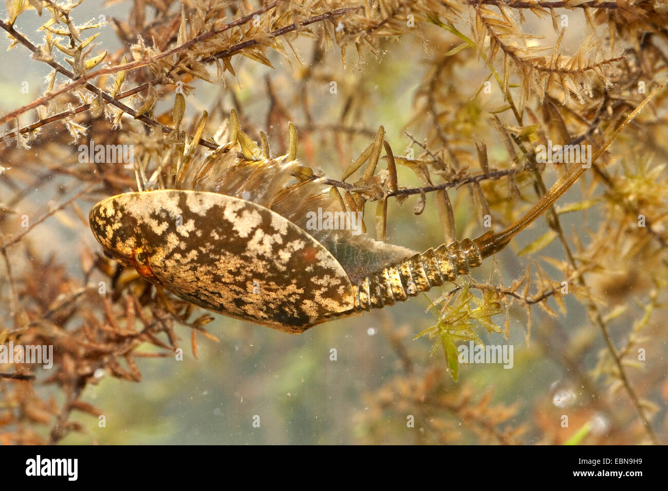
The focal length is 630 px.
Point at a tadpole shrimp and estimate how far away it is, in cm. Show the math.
Pixel: (274, 242)
Edges: (93, 230), (578, 178)
Size in pixels = √((578 - 93)² + (230 - 178)²) = 488 px
True size ≈ 4.8 cm
Distance from the camera = focal length × true size / size in pixels = 630 × 4.8 / 488 = 6.2 cm
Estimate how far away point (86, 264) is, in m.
0.09
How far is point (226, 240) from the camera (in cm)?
5.9
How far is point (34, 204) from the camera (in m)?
0.09
